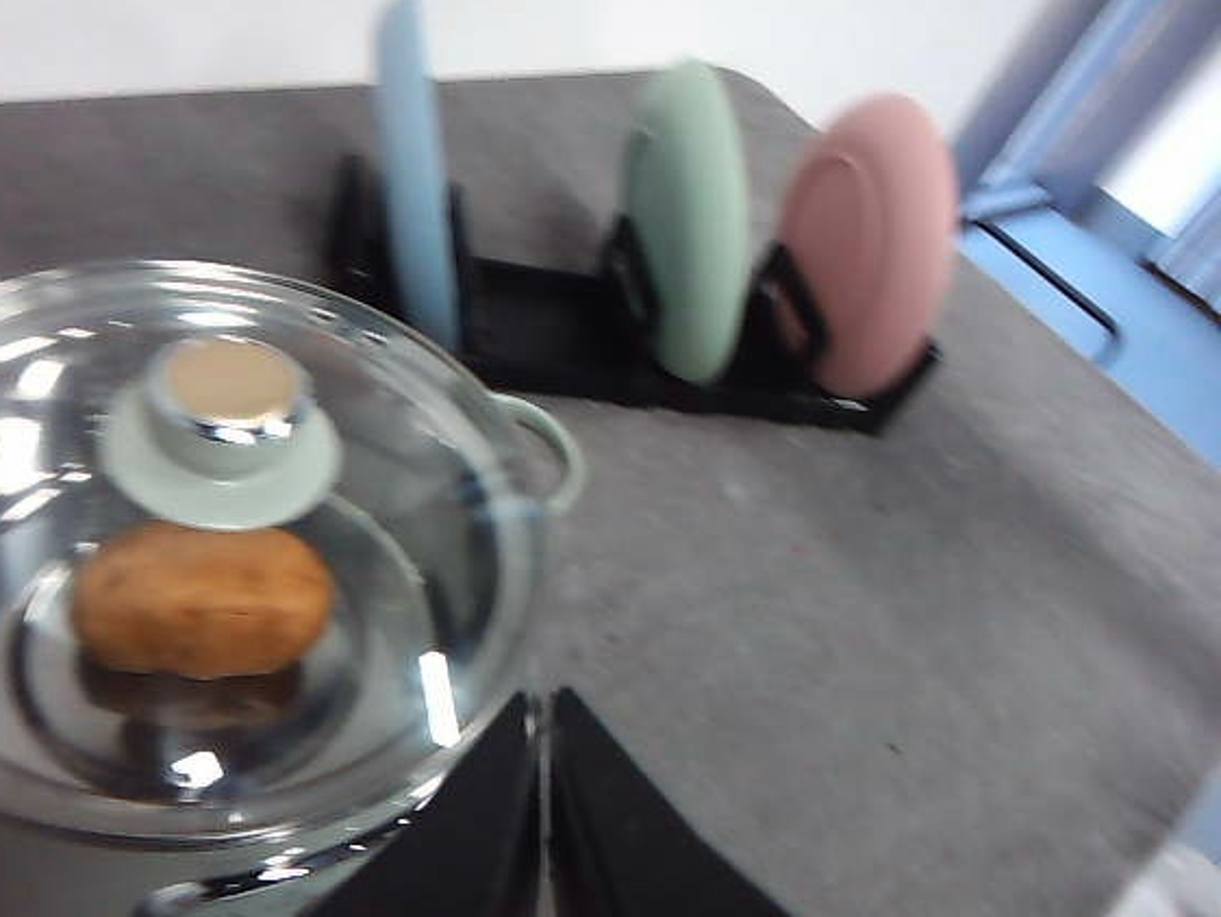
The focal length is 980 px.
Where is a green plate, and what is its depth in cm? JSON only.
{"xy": [687, 179], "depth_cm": 54.5}
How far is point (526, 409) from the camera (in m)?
0.446
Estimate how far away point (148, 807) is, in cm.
27.1
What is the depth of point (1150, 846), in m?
0.548
